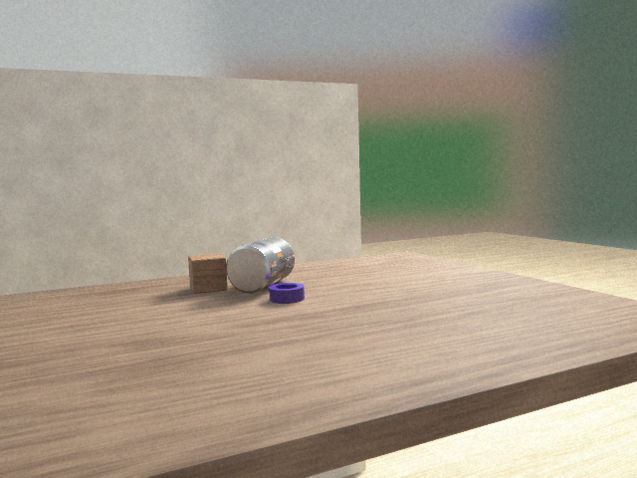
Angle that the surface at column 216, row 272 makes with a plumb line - 0°
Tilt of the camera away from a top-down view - 83°
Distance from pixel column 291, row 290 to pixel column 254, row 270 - 8.7 cm
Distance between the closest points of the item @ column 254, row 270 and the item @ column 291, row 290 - 2.0 cm
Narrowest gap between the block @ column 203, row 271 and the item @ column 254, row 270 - 0.6 cm
